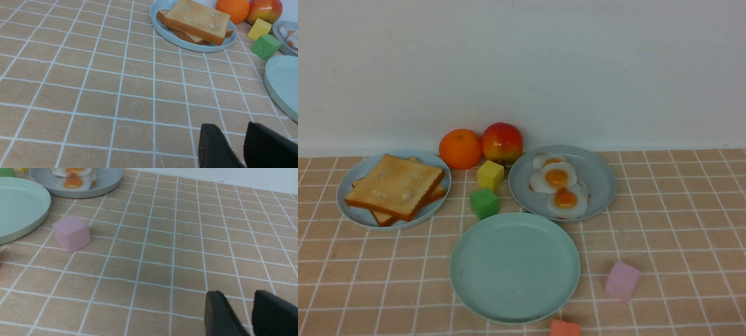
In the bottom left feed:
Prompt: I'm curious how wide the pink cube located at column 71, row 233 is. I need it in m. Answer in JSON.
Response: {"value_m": 0.052}

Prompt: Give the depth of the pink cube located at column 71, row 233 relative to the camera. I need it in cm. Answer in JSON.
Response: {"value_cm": 28.4}

